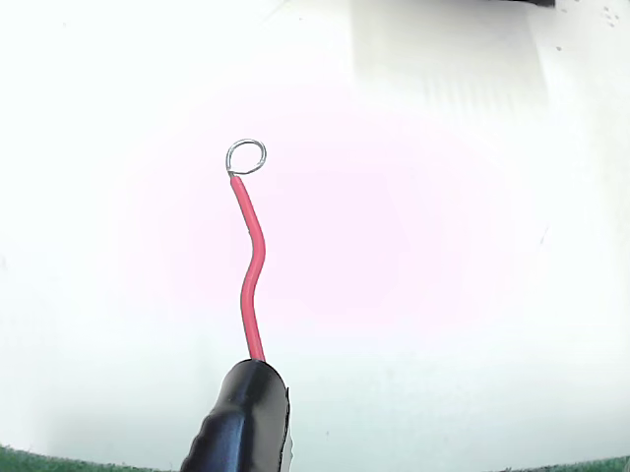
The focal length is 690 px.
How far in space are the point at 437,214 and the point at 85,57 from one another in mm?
178

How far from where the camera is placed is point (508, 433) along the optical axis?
228 millimetres

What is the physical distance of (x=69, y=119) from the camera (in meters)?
0.276

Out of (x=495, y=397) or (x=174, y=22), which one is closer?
(x=495, y=397)

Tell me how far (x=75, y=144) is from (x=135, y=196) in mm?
41

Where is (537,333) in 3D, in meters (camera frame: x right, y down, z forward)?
(0.077, 0.036, 0.244)

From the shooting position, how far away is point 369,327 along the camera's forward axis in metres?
0.242

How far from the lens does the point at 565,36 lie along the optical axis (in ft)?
1.011

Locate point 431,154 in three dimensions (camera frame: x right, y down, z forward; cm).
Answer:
(4.0, -3.4, 27.4)

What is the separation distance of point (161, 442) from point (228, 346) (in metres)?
0.043

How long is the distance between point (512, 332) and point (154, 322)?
13.2cm

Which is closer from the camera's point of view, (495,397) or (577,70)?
(495,397)

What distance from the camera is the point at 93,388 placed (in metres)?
0.228

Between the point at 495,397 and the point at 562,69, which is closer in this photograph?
the point at 495,397

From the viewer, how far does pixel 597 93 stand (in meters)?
0.294

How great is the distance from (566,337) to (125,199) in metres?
0.181

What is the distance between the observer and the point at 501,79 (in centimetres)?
29.3

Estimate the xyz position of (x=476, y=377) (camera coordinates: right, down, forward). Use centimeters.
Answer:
(5.2, 5.0, 23.6)

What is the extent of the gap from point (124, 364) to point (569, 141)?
0.678ft

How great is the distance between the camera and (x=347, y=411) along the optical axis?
9.03 inches

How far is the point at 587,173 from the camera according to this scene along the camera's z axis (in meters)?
0.275
